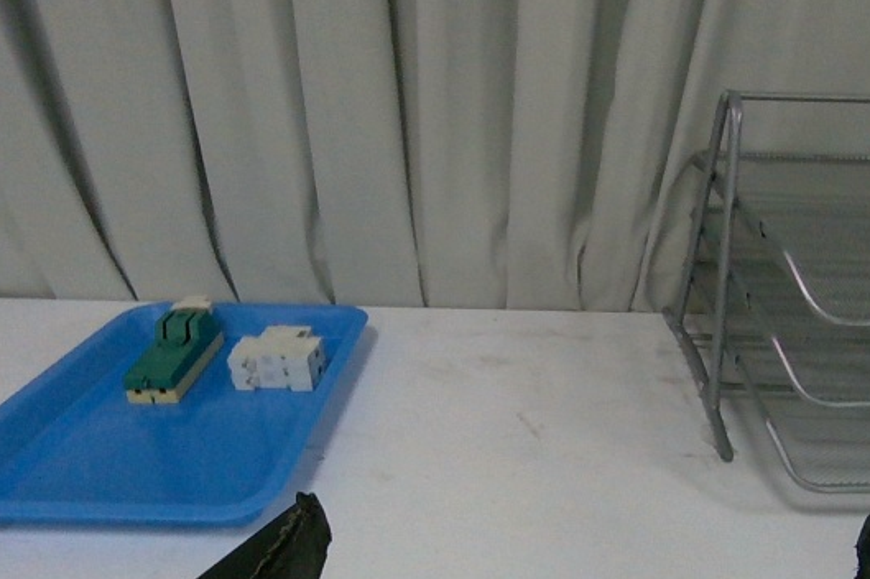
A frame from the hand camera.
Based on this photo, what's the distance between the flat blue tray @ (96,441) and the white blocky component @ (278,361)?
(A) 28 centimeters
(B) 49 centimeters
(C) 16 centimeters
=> C
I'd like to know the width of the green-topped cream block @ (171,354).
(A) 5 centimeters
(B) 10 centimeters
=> A
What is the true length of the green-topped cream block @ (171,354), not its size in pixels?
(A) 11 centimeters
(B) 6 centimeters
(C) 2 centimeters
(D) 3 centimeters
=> A
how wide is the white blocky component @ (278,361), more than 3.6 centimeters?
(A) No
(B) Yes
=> B
